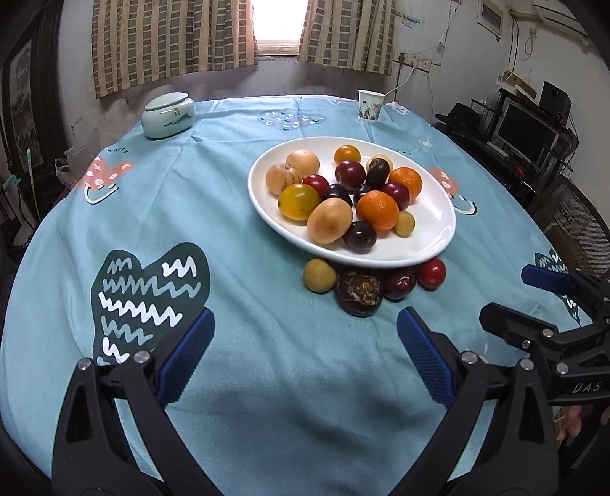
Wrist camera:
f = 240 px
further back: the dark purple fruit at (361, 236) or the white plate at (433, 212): The white plate
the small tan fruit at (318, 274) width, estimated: 3 centimetres
